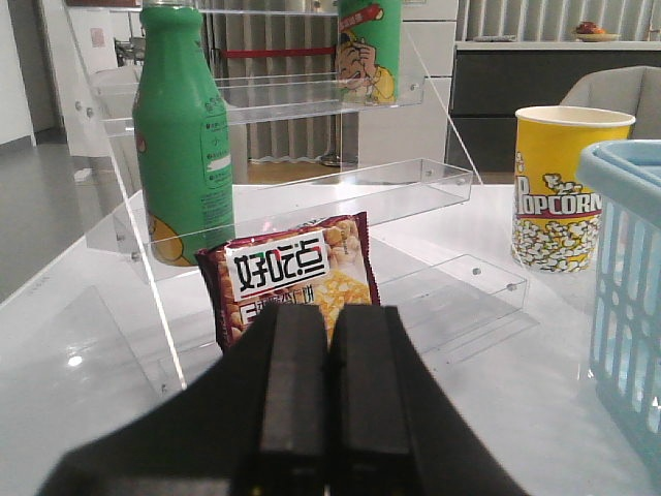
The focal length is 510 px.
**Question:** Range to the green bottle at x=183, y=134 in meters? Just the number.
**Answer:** 0.345

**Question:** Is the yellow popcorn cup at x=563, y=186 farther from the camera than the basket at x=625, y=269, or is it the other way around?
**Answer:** yellow popcorn cup

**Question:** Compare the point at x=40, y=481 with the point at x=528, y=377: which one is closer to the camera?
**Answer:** point at x=40, y=481

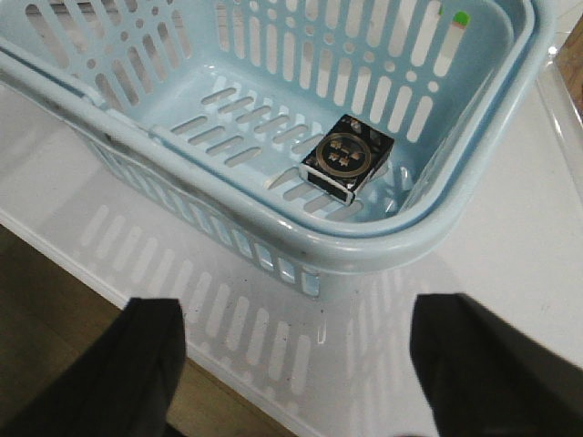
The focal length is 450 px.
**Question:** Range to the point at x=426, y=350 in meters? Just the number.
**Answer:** 0.101

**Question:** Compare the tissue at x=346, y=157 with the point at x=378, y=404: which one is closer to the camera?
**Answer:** point at x=378, y=404

